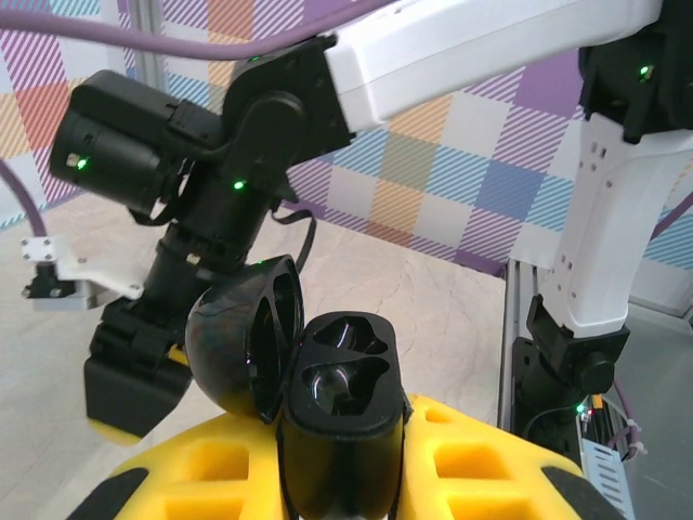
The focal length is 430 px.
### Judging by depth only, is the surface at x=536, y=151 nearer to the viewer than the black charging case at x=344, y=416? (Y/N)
N

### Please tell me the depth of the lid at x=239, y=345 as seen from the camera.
63 mm

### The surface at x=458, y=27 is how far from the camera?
222 mm

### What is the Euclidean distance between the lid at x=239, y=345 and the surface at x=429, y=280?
624 mm

